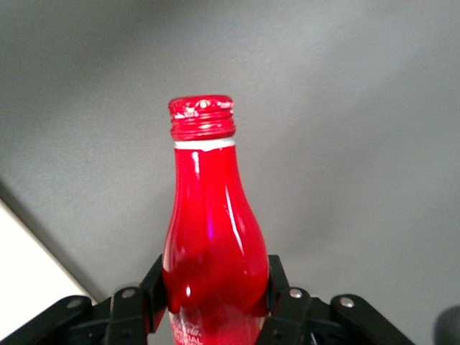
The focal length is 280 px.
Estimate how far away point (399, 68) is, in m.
0.295
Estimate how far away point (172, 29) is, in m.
0.272
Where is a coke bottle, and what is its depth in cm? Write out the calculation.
Location: (214, 255)
Edge pixels: (171, 219), (256, 219)
Size in the image = 256 - 171 = 85 px
Physical size ~ 3.9 cm
Distance from the camera = focal length * physical size / size in the image = 280 * 3.9 / 85 = 12.8 cm
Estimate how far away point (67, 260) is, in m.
0.302
